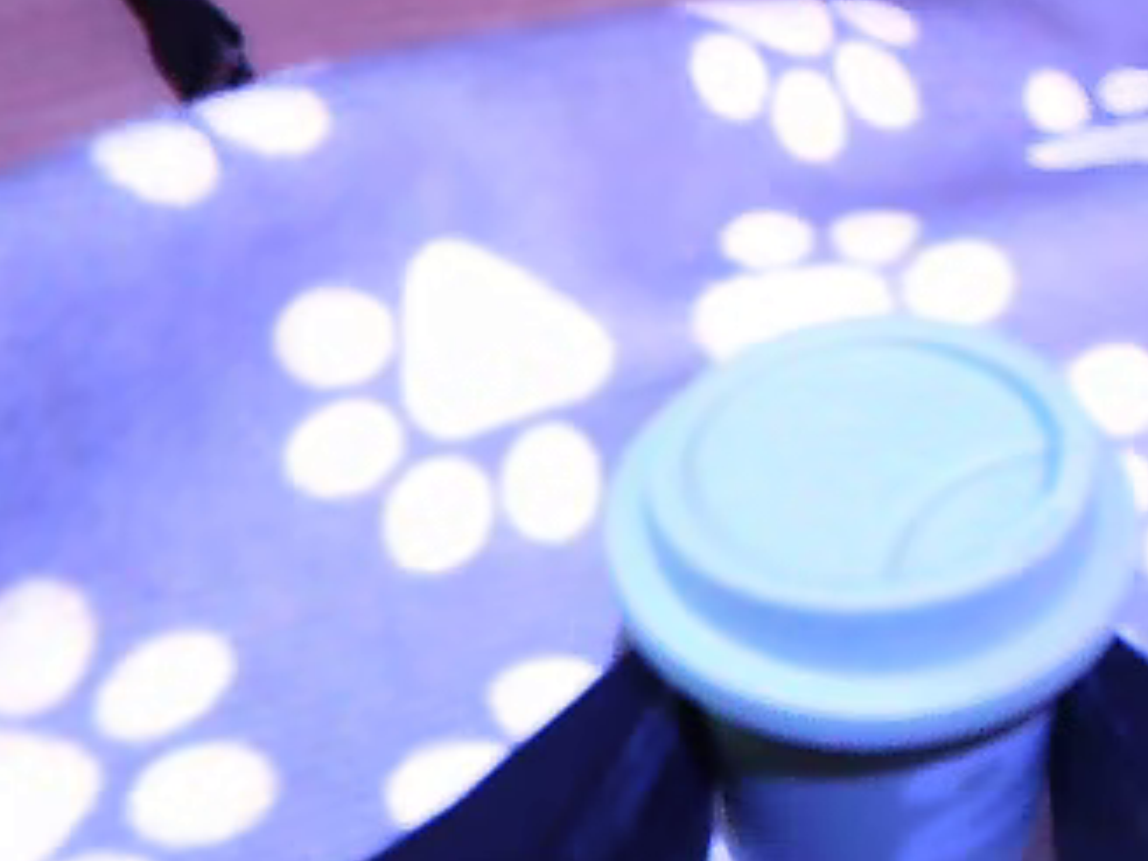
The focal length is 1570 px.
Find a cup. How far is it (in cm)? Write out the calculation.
Position in the image: (873, 530)
Edge pixels: (705, 712), (1132, 509)
Size in pixels = √((1132 − 705)² + (712 − 509)²) = 473 px
True size ≈ 3.1 cm
Distance from the camera = focal length × true size / size in pixels = 1570 × 3.1 / 473 = 10.3 cm
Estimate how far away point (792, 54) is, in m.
0.183
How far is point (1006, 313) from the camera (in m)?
0.165
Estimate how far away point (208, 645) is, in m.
0.139
